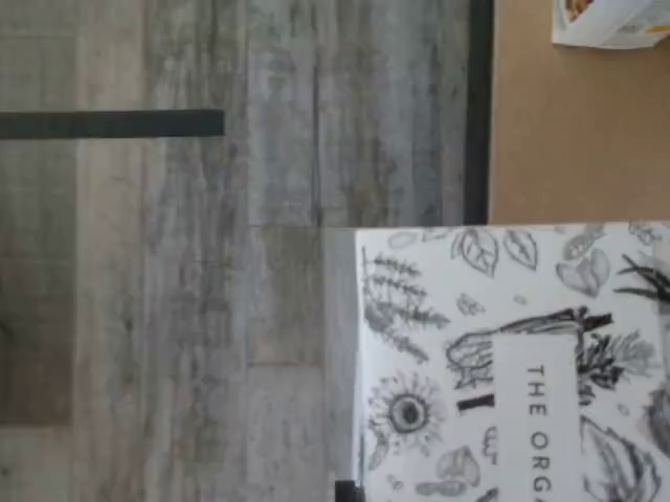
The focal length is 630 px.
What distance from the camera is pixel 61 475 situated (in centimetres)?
43.5

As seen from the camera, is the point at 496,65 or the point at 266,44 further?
the point at 266,44

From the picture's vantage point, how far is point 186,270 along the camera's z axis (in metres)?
0.436

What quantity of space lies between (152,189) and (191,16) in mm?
122

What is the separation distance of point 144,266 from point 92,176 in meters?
0.071

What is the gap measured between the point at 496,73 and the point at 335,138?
0.121 meters

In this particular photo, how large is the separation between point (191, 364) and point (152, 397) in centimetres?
3.5

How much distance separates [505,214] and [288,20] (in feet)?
0.672

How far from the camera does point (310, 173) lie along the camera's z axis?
43.6 centimetres

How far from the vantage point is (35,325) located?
43.6 cm

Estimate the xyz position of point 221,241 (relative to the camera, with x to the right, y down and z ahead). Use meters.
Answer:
(-0.085, -0.015, 0.436)

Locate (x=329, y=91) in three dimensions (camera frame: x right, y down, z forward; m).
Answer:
(-0.010, -0.118, 0.437)

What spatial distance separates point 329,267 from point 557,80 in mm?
186

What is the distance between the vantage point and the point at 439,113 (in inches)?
17.24

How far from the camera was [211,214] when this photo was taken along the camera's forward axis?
43.6cm

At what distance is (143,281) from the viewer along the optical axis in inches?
17.18

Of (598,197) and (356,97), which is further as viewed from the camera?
(356,97)

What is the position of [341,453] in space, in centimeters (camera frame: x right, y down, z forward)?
(-0.1, 13.1, 43.6)

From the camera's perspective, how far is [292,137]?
436 millimetres

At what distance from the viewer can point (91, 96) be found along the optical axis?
1.434 feet

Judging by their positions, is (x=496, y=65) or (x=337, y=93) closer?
(x=496, y=65)
